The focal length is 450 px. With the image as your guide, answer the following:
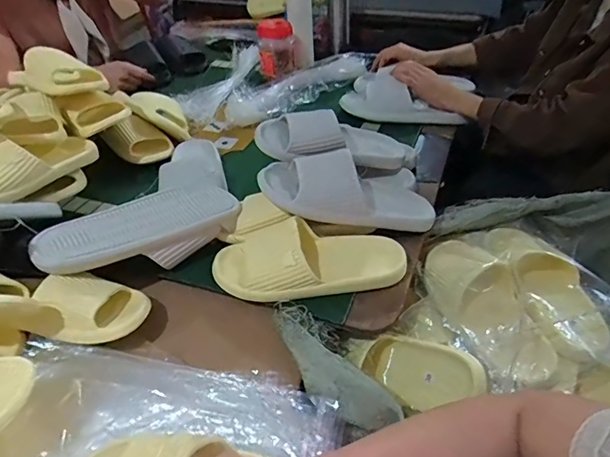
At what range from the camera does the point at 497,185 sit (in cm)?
111.4

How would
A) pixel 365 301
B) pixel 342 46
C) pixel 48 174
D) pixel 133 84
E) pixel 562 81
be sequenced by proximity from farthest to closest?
pixel 342 46 > pixel 133 84 > pixel 562 81 > pixel 48 174 > pixel 365 301

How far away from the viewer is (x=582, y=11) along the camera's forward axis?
31.74 inches

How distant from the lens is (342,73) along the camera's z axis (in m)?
1.105

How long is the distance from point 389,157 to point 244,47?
738 millimetres

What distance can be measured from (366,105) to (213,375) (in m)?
0.684

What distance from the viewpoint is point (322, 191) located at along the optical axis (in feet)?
2.083

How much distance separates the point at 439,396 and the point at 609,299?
0.278 m

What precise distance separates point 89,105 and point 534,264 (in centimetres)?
79.1

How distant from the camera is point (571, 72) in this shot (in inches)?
32.19

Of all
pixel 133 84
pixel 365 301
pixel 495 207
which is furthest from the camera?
pixel 133 84

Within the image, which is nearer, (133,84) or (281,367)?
(281,367)

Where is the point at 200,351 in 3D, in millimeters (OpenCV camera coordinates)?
(-132, 156, 570)

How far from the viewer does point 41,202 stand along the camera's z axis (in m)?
0.686

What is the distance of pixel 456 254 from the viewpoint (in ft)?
2.232

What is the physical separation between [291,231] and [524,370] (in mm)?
338

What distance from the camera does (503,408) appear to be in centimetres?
39.6

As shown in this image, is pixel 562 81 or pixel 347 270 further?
pixel 562 81

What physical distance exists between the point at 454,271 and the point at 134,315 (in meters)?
0.442

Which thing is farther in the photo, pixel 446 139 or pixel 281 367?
pixel 446 139

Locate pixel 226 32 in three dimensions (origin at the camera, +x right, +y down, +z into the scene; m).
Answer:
(-0.253, -0.632, 1.465)

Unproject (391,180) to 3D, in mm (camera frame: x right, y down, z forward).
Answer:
(148, -82, 765)

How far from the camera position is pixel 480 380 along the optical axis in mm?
519
